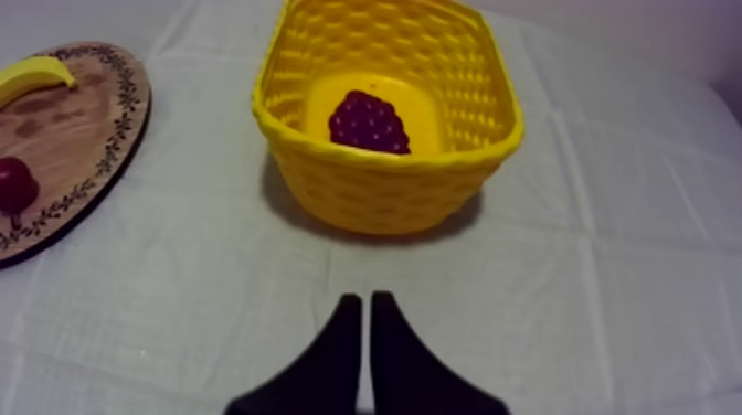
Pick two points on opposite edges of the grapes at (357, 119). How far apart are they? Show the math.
Actual span ≈ 5.7 cm
Edge pixels: (332, 114), (403, 128)
Span in the image = √((403 - 332)² + (128 - 114)²) = 72 px
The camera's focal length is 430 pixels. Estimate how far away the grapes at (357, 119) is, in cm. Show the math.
Depth = focal length × actual span / span in the image = 430 × 5.7 / 72 = 34.0 cm
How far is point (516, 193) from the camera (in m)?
0.366
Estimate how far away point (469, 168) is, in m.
0.245
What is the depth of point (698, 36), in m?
0.530
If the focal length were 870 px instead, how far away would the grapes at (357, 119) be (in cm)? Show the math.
Depth = focal length × actual span / span in the image = 870 × 5.7 / 72 = 68.9 cm
